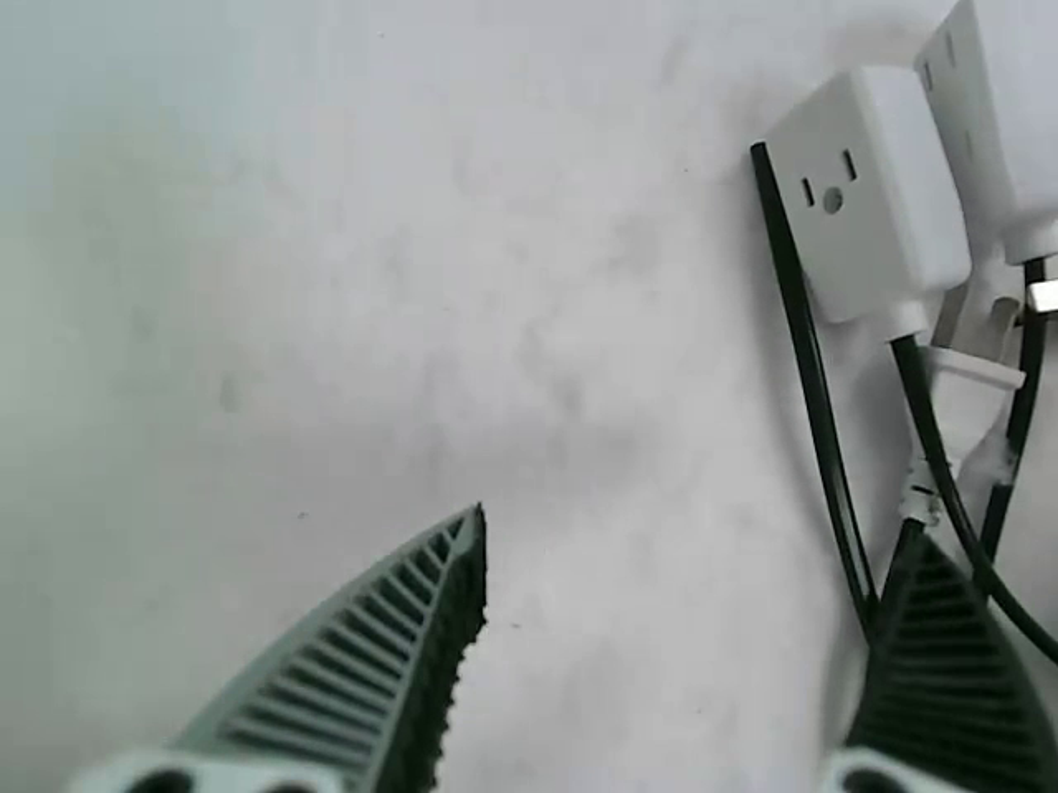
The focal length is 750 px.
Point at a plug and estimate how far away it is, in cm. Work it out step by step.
Location: (868, 194)
Edges: (832, 79), (912, 333)
Span in pixels = sqrt((912 - 832)^2 + (333 - 79)^2) = 266 px
Actual span ≈ 5.1 cm
Distance = focal length * actual span / span in pixels = 750 * 5.1 / 266 = 14.4 cm
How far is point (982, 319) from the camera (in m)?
0.15
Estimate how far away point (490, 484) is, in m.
0.16
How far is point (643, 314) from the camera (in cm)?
16.2
